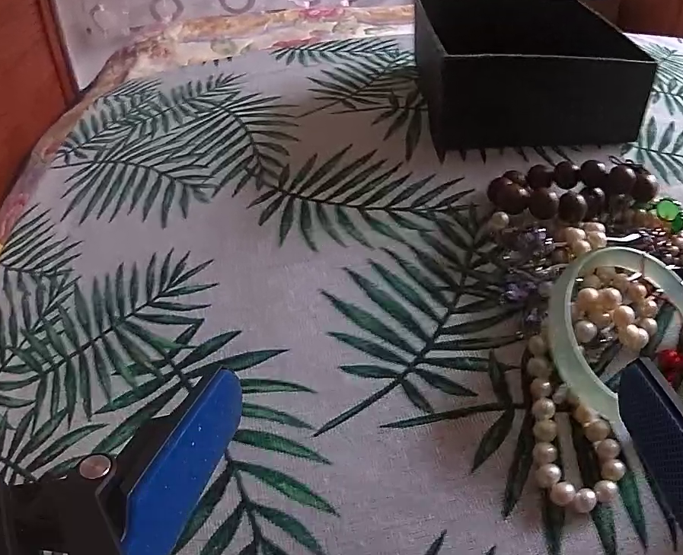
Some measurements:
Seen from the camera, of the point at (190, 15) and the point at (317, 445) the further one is the point at (190, 15).
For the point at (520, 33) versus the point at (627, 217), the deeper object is the point at (520, 33).
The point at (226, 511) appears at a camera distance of 5.4 inches.
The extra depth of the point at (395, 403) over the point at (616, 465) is 1.4 inches.
